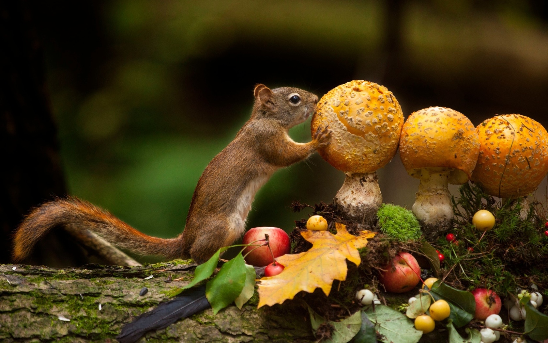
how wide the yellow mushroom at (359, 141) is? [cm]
Maybe 7.1 centimetres.
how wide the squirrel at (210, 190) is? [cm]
Maybe 6.5 centimetres.
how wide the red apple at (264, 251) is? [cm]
Maybe 4.0 centimetres.
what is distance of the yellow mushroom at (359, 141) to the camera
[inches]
Roughly 18.8 inches.
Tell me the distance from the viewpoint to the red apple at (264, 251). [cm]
I'd say 48.3 centimetres.
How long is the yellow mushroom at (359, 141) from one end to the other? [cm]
I make the yellow mushroom at (359, 141) about 11.7 centimetres.
